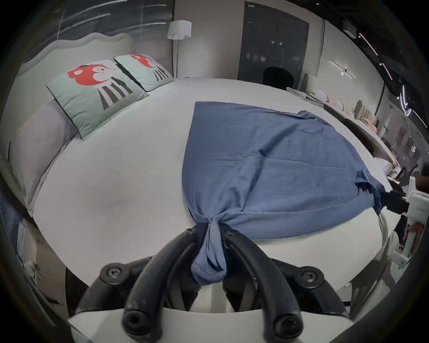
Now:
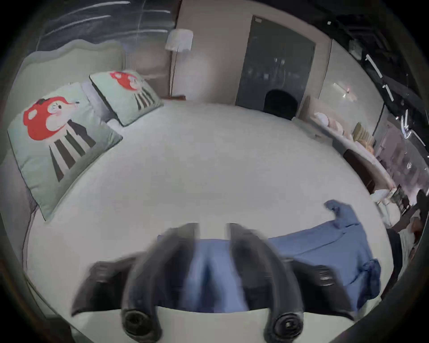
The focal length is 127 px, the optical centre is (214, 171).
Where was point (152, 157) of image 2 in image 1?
[176, 97]
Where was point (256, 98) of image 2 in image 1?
[255, 76]
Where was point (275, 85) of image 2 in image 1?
[273, 63]
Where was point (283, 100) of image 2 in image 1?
[280, 76]
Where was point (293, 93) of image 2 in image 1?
[291, 71]
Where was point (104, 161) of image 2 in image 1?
[138, 103]
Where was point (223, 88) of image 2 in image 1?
[224, 70]
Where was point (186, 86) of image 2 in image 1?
[189, 69]
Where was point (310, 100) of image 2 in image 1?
[308, 78]
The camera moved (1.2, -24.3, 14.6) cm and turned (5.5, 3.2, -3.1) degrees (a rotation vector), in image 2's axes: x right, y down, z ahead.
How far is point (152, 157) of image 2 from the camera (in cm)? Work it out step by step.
Same point in image 1: (176, 97)
Lens distortion: too large to triangulate
Estimated depth ≈ 35.1 cm
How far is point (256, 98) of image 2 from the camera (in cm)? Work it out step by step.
Same point in image 1: (255, 76)
Lens distortion: too large to triangulate
Estimated depth ≈ 225.6 cm
